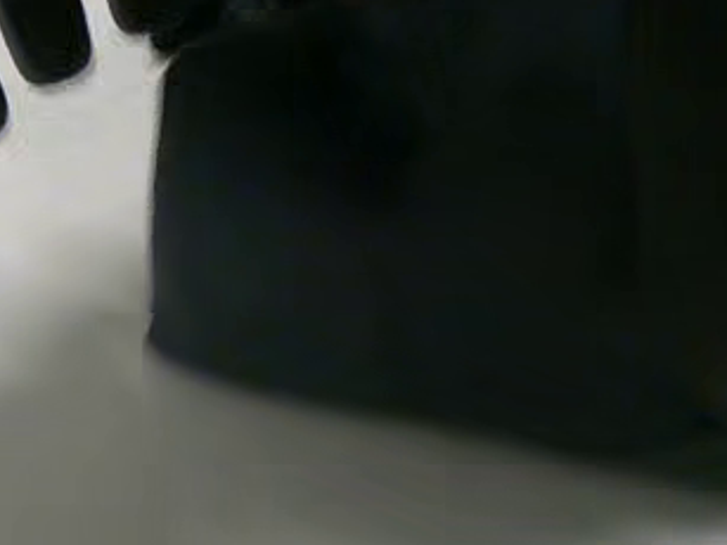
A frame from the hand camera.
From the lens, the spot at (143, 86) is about 0.330 metres away.
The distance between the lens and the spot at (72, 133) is 0.306 metres.
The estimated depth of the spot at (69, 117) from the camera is 0.317 metres.
